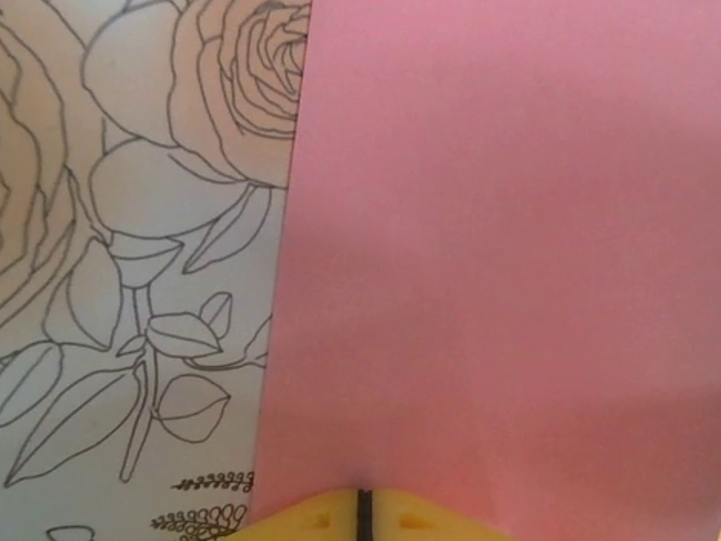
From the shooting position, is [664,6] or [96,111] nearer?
[96,111]

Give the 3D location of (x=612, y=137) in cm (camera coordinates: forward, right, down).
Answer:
(9.2, 3.8, -2.0)

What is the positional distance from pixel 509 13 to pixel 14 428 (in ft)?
0.26

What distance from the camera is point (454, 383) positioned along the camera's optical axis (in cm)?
9.2

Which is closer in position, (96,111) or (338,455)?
(96,111)

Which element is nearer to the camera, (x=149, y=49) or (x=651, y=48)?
(x=149, y=49)

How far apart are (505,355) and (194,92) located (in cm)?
6.0

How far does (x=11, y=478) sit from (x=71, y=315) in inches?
0.78

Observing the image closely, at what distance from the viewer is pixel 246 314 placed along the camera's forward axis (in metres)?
0.07

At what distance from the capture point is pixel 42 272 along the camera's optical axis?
0.06 meters

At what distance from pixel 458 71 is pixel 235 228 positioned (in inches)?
1.40

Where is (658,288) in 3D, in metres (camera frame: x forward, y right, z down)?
(0.105, 0.052, 0.003)

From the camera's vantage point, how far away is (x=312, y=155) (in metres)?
0.07

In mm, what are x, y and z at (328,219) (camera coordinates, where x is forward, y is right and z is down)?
(77, -4, -7)

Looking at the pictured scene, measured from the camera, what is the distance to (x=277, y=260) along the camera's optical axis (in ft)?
0.25

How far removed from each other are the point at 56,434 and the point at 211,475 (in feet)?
0.07

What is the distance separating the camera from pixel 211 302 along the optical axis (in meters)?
0.07

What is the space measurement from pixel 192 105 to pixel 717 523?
13.1 centimetres

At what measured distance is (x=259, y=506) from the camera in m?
0.08

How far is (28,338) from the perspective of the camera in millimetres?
62

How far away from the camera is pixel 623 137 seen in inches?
3.68
